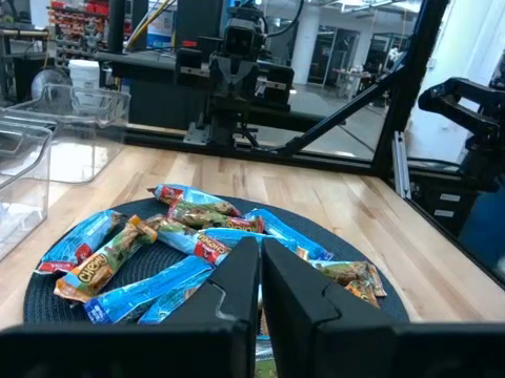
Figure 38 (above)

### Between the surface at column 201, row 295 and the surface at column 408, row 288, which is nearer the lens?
surface at column 201, row 295

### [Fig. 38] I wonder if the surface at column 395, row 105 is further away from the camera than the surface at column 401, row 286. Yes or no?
Yes

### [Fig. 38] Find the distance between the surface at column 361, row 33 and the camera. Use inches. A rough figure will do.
157

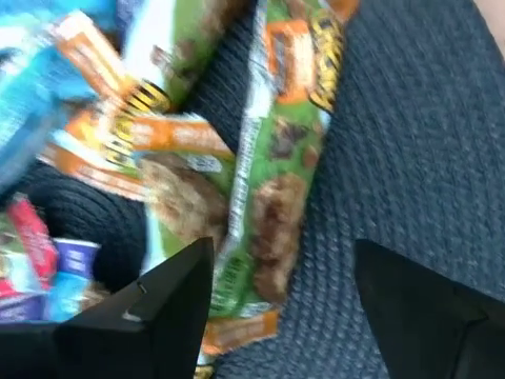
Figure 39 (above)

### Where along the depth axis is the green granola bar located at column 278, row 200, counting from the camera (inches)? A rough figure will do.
4

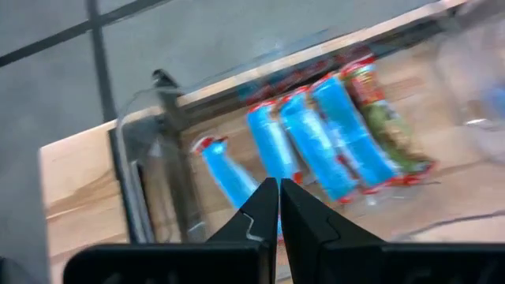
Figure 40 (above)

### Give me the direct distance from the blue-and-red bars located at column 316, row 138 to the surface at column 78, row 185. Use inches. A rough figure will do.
11

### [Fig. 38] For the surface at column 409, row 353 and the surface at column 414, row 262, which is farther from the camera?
surface at column 414, row 262

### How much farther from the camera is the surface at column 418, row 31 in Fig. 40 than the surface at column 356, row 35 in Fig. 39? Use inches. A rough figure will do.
6

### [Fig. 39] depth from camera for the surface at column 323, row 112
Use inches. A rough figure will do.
4

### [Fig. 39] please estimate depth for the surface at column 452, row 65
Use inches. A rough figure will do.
5

